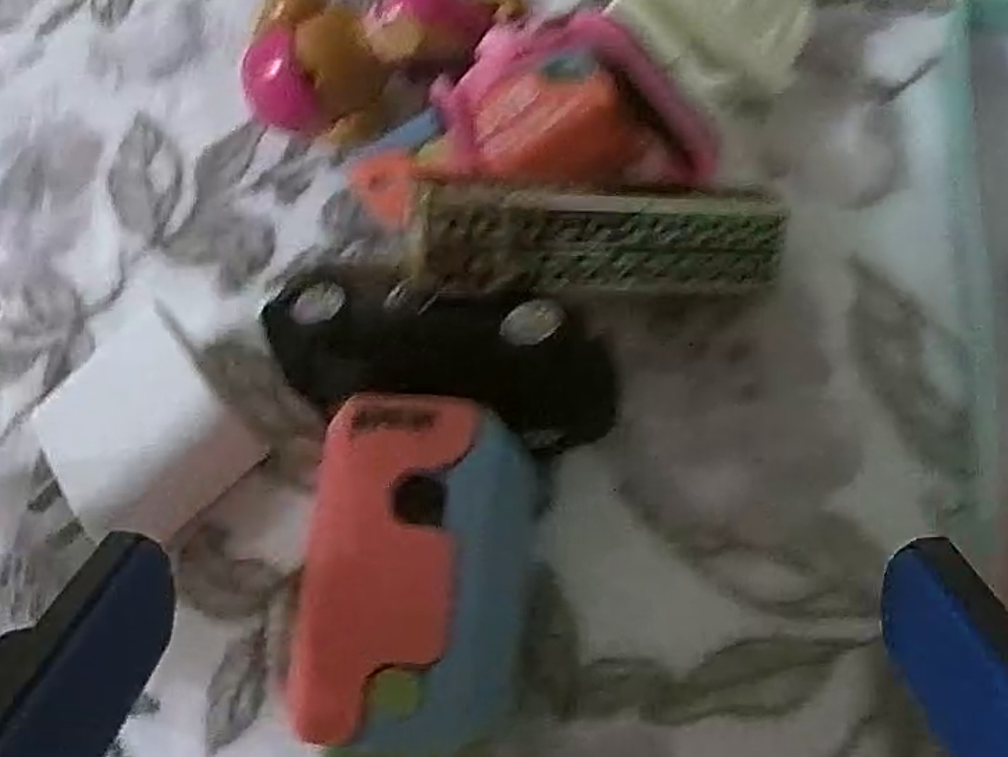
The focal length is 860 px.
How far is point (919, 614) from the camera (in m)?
0.10
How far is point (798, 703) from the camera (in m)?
0.14
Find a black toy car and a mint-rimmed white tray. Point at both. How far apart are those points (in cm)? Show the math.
Black toy car: pixel (451, 352), depth ≈ 15.9 cm
Mint-rimmed white tray: pixel (978, 283), depth ≈ 16.1 cm
Difference in the image plane ≈ 10.9 cm
Depth difference = 16.1 - 15.9 = 0.2 cm
Total distance = sqrt(difference in the image plane^2 + depth difference^2) = sqrt(10.9^2 + 0.2^2) = 10.9 cm
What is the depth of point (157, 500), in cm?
16.4
